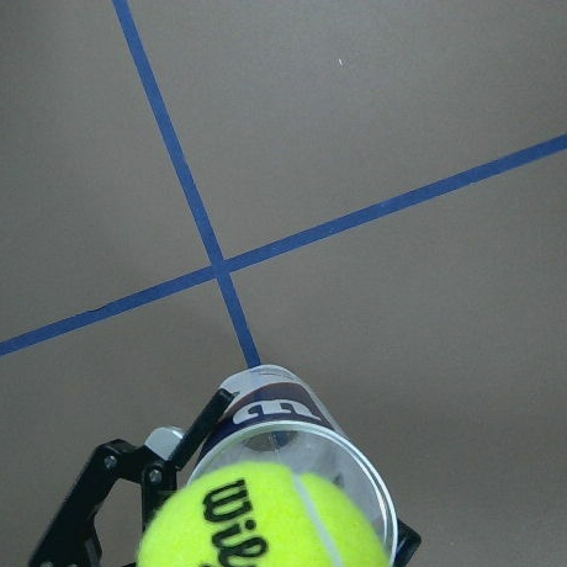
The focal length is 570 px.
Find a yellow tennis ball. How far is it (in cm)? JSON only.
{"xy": [254, 526], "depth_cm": 11.3}
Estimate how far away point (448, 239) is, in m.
0.40
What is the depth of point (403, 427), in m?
0.40
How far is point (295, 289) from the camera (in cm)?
40.9
